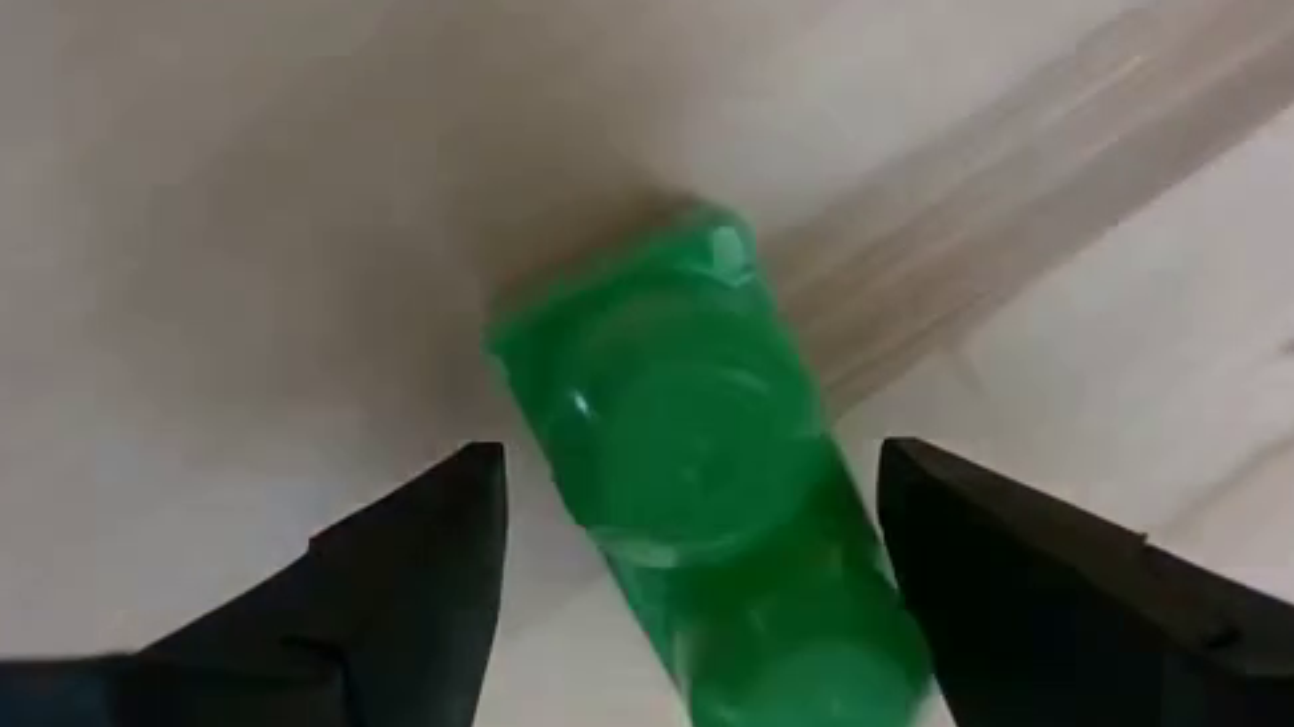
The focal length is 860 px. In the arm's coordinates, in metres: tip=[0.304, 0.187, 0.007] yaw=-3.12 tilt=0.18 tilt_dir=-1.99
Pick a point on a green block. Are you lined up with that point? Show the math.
Green block: pixel (706, 483)
Spot straight below the gripper: (697, 470)
Offset right in the picture ~ -0.003 m
Offset up in the picture ~ 0.006 m
Picture right, in the arm's axes = (cos(yaw), sin(yaw)) = (cos(-3.12), sin(-3.12)) = (-1.000, -0.022)
Picture up, in the arm's axes = (-sin(yaw), cos(yaw)) = (0.022, -1.000)
Move = offset right * picture right + offset up * picture up = -0.003 * (-1.000, -0.022) + 0.006 * (0.022, -1.000) = (0.003, -0.006) m
New position = tip + move = (0.304, 0.187) + (0.003, -0.006) = (0.307, 0.181) m
Distance to move = sqrt(0.003**2 + (-0.006)**2) = 0.007 m
Lined up (within 0.02 m)? 0.007 < 0.02, so yes
